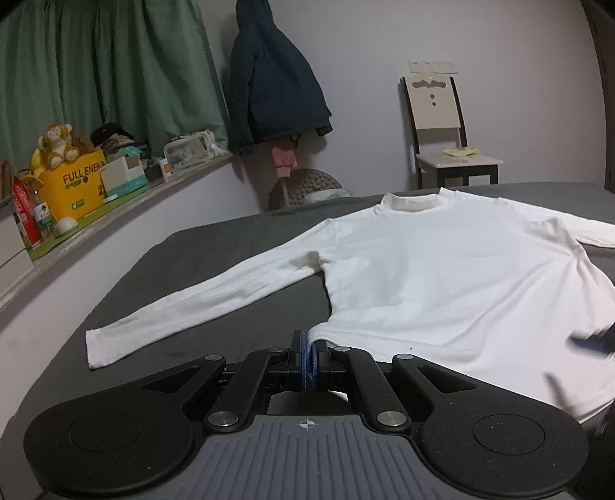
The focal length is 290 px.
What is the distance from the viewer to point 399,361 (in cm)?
9.2

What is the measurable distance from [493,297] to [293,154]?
4.490 feet

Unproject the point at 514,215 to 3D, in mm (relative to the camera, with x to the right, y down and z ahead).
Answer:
(421, -105, 457)

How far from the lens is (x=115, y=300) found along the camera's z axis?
48.9cm

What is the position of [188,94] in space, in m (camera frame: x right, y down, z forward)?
(-0.557, -0.833, 1.113)

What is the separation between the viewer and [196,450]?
0.163 feet

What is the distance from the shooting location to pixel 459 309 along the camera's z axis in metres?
0.294

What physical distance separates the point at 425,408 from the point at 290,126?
4.697ft

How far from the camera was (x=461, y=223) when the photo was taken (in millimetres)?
478

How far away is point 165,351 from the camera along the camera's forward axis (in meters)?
0.333

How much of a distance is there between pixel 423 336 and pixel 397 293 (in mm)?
82

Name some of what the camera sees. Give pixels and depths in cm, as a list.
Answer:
- dark grey bed (200,269): 52.8 cm
- dark jacket (273,77): 116.4 cm
- ledge (118,212): 59.4 cm
- yellow box (77,189): 76.2 cm
- chair (442,123): 146.9 cm
- white long-sleeved shirt (442,277): 35.2 cm

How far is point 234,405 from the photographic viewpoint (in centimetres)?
6.6

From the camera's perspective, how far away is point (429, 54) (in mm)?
1299

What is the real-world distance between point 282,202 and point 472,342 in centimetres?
156.4

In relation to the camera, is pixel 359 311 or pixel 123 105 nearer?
pixel 359 311

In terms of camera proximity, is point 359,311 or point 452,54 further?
point 452,54
